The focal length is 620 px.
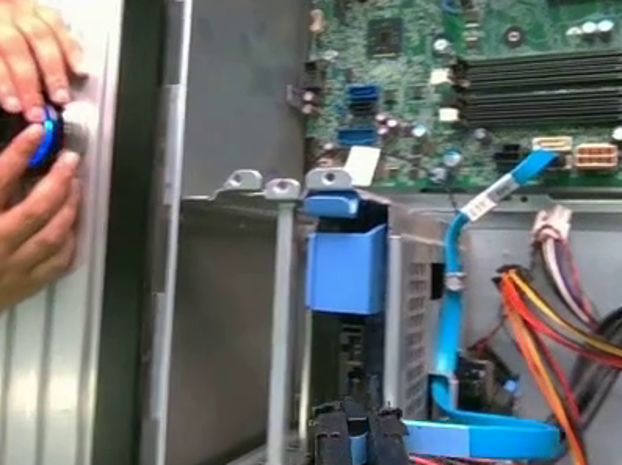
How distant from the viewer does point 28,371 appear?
1.569ft

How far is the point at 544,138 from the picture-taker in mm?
313

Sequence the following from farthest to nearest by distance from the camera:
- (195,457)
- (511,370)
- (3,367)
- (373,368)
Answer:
(3,367)
(511,370)
(195,457)
(373,368)

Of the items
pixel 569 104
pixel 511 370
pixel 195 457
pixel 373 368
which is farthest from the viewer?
pixel 511 370

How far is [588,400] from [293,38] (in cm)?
24.7

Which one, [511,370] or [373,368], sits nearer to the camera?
[373,368]

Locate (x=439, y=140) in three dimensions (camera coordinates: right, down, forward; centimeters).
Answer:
(7.1, -5.1, 34.1)

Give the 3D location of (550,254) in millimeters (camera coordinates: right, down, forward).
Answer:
(118, 11, 305)

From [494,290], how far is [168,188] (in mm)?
192

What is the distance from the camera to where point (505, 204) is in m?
0.34

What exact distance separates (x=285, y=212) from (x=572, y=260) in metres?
0.17

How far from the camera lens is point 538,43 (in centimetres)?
32.2

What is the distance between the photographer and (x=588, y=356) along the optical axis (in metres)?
0.25

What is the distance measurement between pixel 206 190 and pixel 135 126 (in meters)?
0.04

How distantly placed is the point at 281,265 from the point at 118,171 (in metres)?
0.07

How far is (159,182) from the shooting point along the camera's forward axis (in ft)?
0.75

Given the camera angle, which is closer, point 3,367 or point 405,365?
point 405,365

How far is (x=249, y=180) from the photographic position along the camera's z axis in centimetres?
22.4

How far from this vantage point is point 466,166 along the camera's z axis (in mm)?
335

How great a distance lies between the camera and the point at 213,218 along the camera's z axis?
0.946 ft

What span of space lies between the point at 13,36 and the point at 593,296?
0.42 metres

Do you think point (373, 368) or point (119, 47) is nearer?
point (373, 368)

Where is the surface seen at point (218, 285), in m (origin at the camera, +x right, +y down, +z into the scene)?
(-0.043, 0.025, 0.294)
